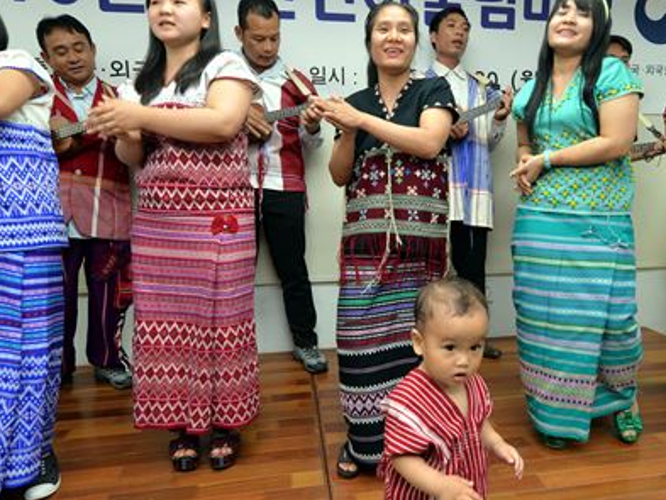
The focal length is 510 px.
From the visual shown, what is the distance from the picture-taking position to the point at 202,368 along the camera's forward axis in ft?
5.17

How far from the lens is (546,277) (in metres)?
1.75

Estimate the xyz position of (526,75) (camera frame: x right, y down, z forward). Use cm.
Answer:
(110, -100, 291)

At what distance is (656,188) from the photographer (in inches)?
129

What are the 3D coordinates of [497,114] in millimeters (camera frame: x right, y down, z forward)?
(840, -700, 2625)

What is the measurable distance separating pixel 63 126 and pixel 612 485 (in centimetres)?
241

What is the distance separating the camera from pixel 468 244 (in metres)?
2.73

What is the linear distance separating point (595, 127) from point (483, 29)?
143cm

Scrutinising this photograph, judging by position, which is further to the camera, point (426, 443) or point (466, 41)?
point (466, 41)

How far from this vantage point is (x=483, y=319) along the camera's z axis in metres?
0.95

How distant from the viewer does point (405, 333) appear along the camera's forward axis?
1.56 meters

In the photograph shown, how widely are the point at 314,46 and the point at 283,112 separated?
20.8 inches

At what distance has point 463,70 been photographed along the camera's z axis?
271 centimetres

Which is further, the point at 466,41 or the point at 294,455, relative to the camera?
the point at 466,41

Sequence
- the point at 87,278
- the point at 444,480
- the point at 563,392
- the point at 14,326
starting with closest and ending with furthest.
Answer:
the point at 444,480 < the point at 14,326 < the point at 563,392 < the point at 87,278

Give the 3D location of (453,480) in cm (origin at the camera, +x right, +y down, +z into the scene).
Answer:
(20, 38, 87)

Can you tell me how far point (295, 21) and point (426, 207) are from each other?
1.61 metres

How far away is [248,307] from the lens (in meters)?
1.63

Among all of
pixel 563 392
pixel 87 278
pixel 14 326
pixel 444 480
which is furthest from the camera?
pixel 87 278

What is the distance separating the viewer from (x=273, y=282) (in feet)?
9.29

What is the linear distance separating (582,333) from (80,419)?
1957mm

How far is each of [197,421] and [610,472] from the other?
134 centimetres

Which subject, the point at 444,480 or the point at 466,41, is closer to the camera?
the point at 444,480
